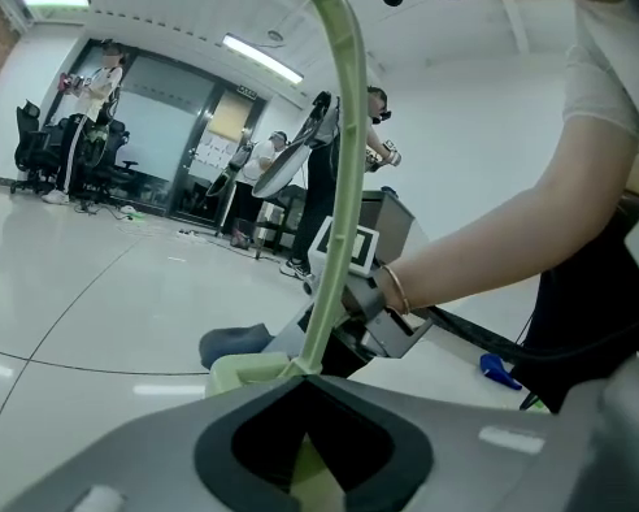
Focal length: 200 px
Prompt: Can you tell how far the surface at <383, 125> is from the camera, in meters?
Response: 2.061

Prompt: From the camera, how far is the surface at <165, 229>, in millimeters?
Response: 1324

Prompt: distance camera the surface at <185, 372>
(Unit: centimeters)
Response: 18.6

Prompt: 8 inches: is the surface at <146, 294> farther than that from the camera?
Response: yep

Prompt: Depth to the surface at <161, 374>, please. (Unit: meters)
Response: 0.163

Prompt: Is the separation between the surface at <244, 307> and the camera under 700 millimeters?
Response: yep

